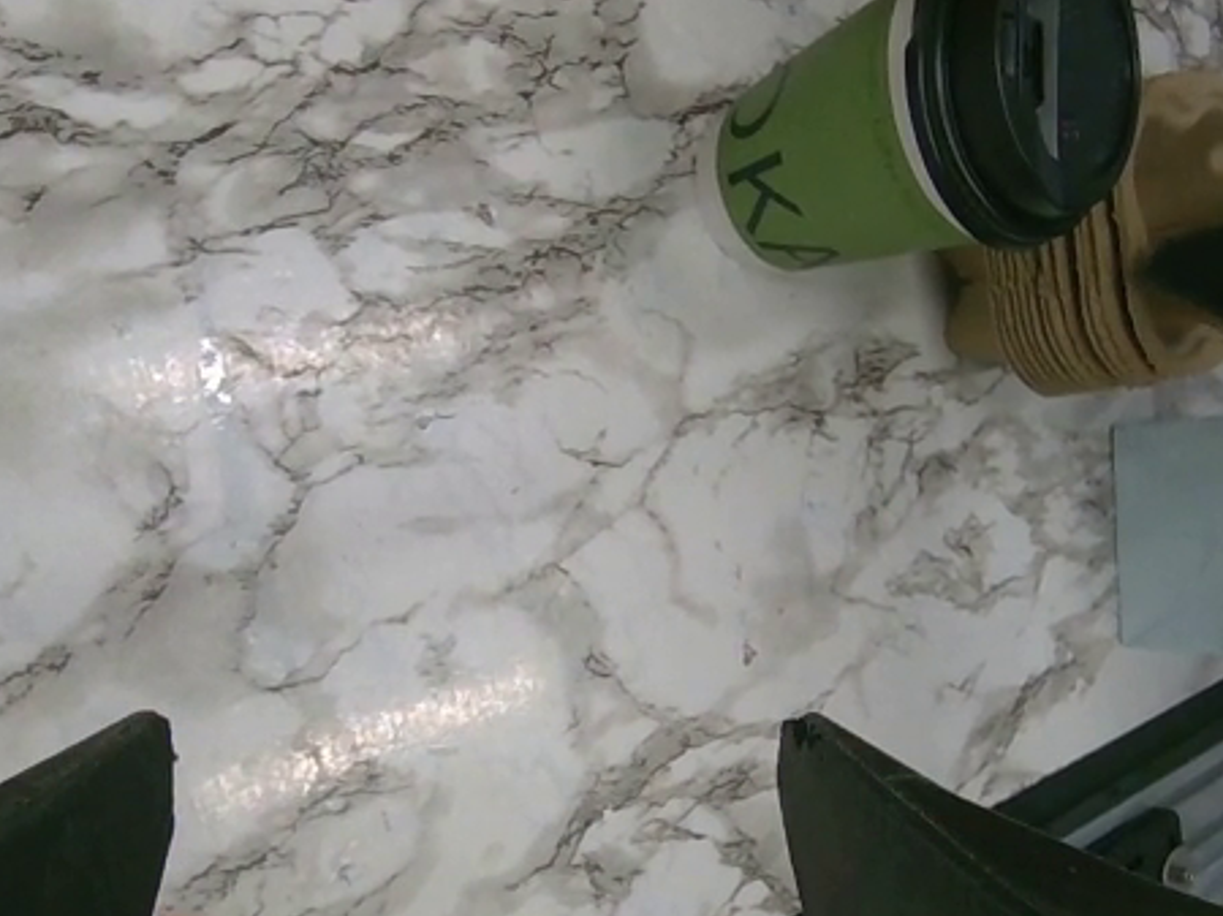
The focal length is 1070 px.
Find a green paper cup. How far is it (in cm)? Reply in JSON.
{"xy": [963, 115], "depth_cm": 28.4}
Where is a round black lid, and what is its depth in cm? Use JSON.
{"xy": [1042, 74], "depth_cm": 28.9}
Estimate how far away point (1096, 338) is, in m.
0.379
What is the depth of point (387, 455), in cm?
32.2
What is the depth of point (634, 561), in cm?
37.2
